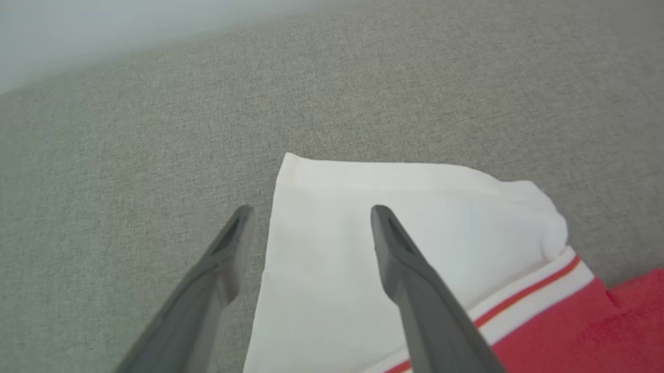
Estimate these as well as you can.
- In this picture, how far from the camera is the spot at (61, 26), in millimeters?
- approximately 265 mm
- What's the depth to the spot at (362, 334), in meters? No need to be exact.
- approximately 0.13 m
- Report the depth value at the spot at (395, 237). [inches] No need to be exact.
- approximately 4 in
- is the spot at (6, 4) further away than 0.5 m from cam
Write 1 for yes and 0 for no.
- 0
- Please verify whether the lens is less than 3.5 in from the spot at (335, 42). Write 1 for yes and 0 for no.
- 0
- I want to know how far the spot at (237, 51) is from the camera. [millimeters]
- approximately 207 mm
